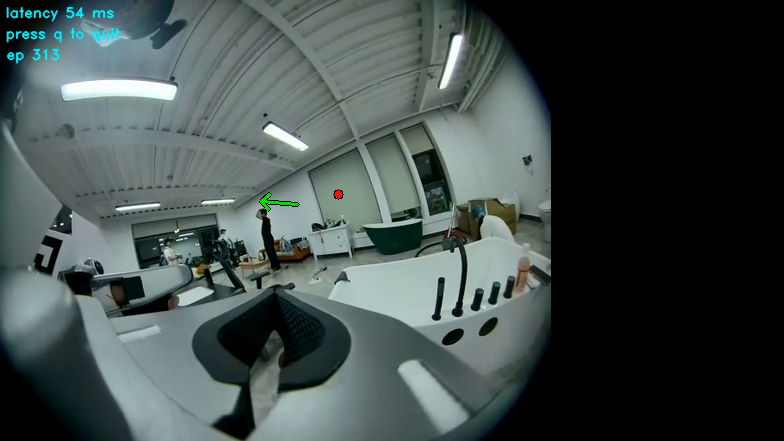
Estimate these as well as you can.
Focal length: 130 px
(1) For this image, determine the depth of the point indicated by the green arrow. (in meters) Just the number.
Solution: 4.89
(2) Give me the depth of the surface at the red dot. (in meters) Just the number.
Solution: 3.17
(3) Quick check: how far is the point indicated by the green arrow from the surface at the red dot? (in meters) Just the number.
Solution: 2.78
